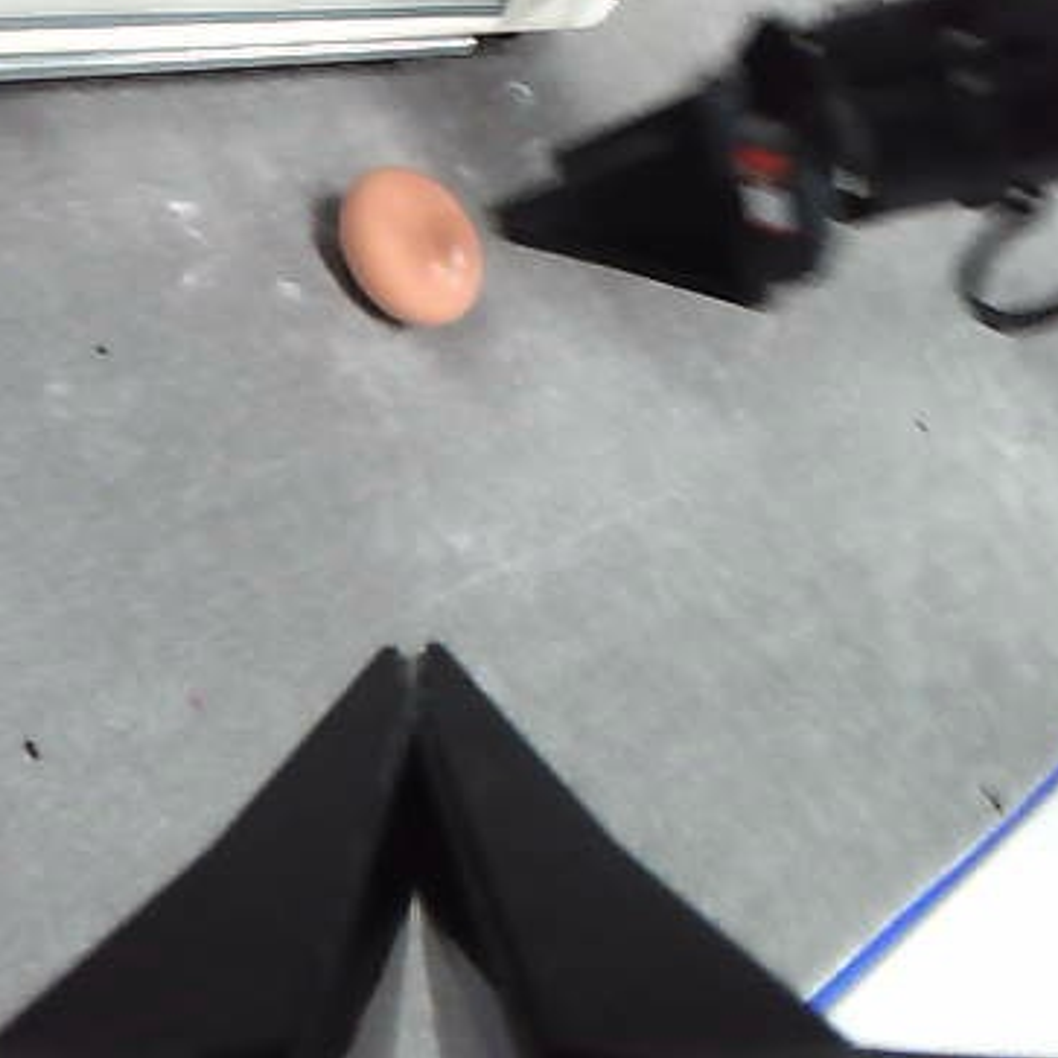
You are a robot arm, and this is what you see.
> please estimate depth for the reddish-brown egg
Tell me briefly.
Approximately 44.0 cm.
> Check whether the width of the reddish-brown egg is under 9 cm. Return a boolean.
True
